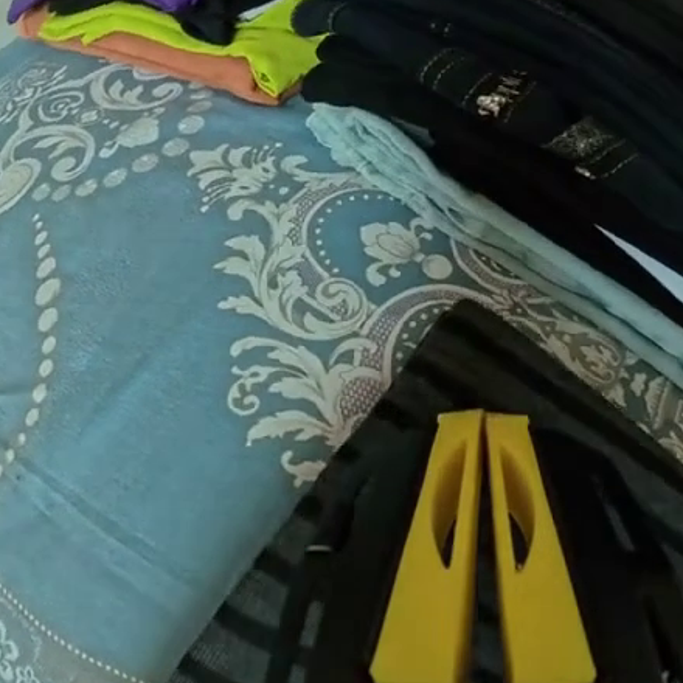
What's the depth to the spot at column 422, row 222? [metres] Use a full sentence.
Answer: In this image, the depth of the spot at column 422, row 222 is roughly 0.423 m.
Give me the depth of the spot at column 660, row 427. [metres] Use a full sentence.
Answer: The spot at column 660, row 427 is at a depth of 0.324 m.
Give me the depth of the spot at column 315, row 128. [metres] Use a full sentence.
Answer: In this image, the depth of the spot at column 315, row 128 is roughly 0.459 m.
